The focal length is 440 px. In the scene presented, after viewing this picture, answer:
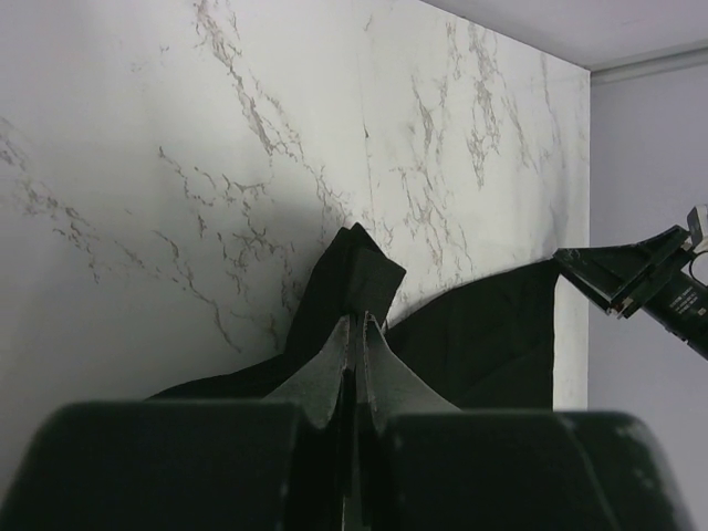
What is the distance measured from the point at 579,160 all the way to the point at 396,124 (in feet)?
1.40

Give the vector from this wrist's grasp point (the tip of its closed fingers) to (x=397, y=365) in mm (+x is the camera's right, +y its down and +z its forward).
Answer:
(10, 3, -53)

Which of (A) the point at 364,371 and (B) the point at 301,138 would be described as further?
(B) the point at 301,138

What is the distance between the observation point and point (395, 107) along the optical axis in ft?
0.94

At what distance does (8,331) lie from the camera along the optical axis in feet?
0.46

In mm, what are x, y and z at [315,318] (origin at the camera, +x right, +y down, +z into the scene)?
(-22, 25, 212)

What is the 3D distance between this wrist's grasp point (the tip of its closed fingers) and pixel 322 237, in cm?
10.4

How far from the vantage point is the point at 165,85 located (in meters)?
0.17

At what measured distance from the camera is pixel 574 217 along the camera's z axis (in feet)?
2.00

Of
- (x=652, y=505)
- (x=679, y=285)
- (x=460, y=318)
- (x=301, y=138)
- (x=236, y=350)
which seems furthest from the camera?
(x=679, y=285)

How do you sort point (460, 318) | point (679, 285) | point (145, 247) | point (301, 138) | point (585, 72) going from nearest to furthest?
point (145, 247)
point (301, 138)
point (460, 318)
point (679, 285)
point (585, 72)

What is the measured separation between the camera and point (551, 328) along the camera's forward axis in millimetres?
543

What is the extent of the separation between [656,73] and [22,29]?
2.458ft

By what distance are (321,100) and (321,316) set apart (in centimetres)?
12.0

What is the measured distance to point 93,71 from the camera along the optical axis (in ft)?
0.51

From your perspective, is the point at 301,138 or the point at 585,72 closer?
the point at 301,138

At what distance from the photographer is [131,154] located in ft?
0.54

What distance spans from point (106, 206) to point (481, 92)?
0.32 meters

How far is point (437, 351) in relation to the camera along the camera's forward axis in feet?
1.12

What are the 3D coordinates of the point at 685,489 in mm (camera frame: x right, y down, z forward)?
(547, 374, 722)

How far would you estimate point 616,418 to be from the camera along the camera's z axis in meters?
0.03

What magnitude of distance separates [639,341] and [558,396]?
222 mm

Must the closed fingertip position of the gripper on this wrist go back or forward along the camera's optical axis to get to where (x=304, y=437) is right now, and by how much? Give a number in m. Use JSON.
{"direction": "back", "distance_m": 0.107}

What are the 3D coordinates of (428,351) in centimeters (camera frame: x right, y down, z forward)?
(5.2, 6.4, 33.1)

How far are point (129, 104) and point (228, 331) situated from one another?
10.4 centimetres

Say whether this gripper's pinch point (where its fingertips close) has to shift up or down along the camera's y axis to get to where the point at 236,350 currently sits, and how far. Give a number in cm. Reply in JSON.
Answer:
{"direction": "down", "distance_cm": 2.1}

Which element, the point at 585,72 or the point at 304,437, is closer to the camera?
the point at 304,437
